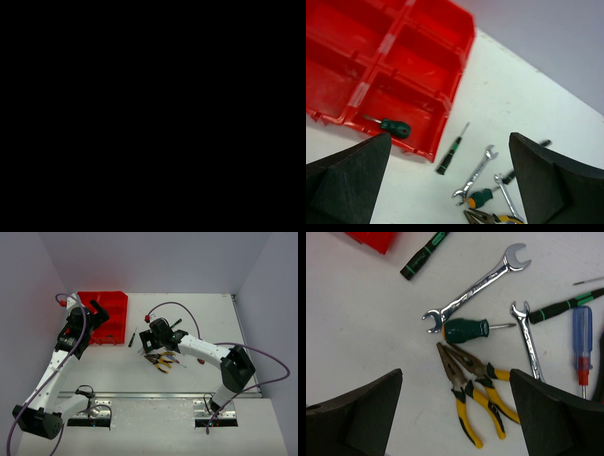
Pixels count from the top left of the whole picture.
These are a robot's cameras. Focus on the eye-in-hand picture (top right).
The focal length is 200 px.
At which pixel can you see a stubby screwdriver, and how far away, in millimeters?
[393, 128], 373 millimeters

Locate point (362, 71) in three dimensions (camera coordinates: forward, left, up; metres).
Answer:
(0.352, 0.165, 0.072)

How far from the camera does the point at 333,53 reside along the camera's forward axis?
32.9 centimetres

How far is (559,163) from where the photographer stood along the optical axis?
84 millimetres

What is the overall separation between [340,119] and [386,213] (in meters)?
0.196

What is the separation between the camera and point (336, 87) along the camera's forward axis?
14.85 inches

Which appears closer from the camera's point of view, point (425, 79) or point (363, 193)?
point (363, 193)

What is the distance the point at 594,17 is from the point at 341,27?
58.3 cm

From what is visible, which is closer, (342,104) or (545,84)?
(342,104)

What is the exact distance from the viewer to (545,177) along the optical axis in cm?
8.8

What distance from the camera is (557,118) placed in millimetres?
660

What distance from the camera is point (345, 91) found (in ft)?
1.257

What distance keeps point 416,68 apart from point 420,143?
0.580ft

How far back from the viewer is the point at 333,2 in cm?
39.6

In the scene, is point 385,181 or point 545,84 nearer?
point 385,181

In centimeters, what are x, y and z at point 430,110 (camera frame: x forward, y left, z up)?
(43.5, 5.4, 0.3)

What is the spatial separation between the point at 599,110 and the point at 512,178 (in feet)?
1.702

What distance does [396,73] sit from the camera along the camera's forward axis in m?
0.360
